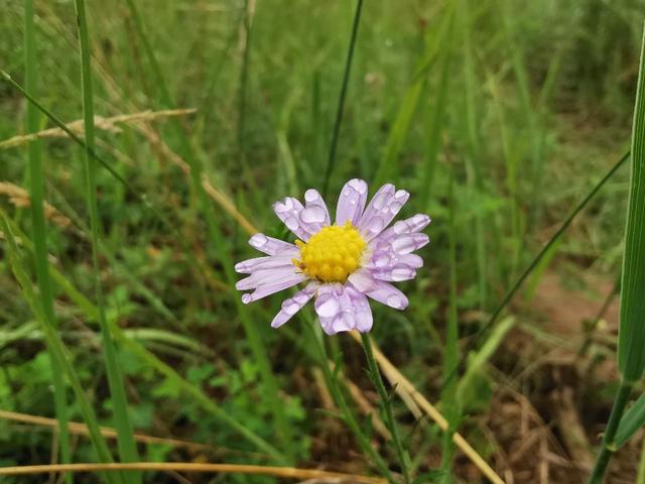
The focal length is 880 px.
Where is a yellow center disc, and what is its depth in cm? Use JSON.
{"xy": [331, 253], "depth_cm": 14.3}
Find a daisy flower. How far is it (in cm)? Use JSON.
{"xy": [338, 257], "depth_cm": 14.2}
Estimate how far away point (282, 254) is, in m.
0.150
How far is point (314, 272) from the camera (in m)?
0.144
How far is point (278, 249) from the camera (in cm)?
15.1
